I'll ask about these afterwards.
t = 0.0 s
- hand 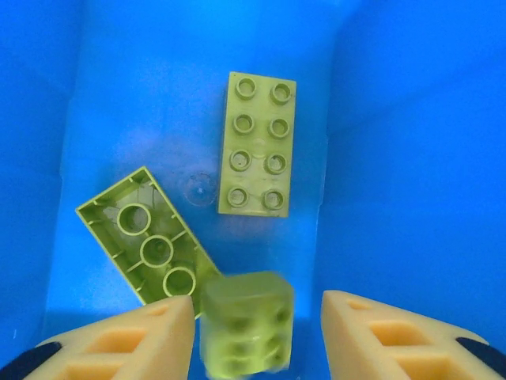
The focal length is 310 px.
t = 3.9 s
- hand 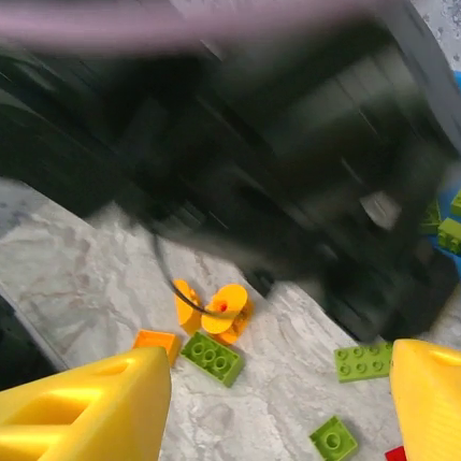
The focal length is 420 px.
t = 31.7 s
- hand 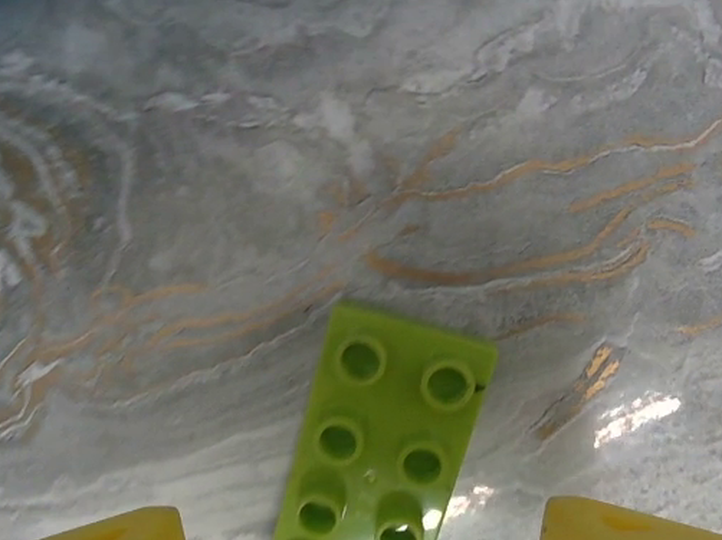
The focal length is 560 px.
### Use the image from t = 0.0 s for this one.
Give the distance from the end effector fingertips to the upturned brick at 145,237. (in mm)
62

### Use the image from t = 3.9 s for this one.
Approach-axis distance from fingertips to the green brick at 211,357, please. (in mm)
270

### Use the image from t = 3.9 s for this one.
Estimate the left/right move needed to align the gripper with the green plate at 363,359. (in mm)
right: 89

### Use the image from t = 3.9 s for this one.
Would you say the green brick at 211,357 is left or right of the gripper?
left

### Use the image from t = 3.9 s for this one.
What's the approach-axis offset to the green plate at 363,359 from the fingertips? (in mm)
243

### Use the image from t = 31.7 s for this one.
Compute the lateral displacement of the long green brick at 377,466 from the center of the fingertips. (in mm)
right: 3

